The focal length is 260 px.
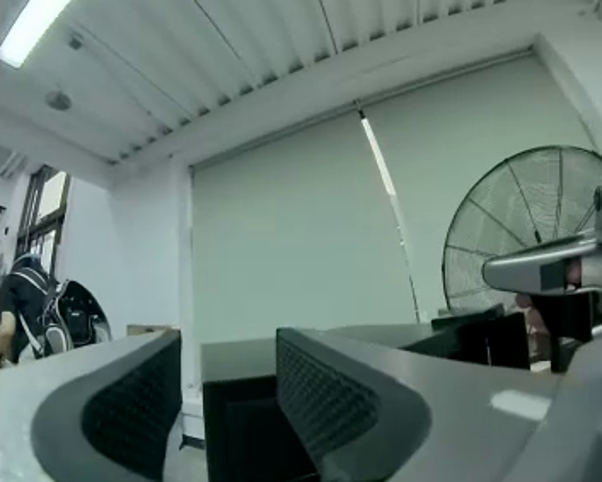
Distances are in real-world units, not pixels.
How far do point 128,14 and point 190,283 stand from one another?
7.016 ft

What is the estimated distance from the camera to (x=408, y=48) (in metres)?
1.681

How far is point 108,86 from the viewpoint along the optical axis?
4.645ft

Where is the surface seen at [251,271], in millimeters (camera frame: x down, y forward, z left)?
(250, 2033, 384)

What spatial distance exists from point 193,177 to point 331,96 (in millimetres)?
1516

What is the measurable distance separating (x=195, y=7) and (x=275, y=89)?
0.936 meters

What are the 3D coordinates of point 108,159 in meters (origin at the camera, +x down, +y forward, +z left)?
(-0.937, 2.310, 2.201)

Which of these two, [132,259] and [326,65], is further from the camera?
[132,259]

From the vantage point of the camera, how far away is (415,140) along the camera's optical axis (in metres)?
1.881

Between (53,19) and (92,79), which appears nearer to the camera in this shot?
(53,19)

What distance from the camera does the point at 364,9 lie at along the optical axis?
145.3 cm

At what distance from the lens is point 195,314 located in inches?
81.74

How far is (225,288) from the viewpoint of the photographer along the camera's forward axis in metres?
2.052

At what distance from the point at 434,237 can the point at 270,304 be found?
1.242 metres

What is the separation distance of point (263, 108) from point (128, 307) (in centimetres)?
222.8

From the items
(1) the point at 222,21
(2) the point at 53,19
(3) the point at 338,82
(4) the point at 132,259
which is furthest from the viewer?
(4) the point at 132,259

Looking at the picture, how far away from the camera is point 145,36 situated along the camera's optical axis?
46.11 inches

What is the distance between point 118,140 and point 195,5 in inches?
65.49

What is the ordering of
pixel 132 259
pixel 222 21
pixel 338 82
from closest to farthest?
pixel 222 21 → pixel 338 82 → pixel 132 259

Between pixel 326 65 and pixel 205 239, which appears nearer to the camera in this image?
pixel 326 65

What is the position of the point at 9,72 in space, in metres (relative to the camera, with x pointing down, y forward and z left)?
(-1.261, 0.845, 2.104)

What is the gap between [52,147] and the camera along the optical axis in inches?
65.26

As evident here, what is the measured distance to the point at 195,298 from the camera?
2094mm
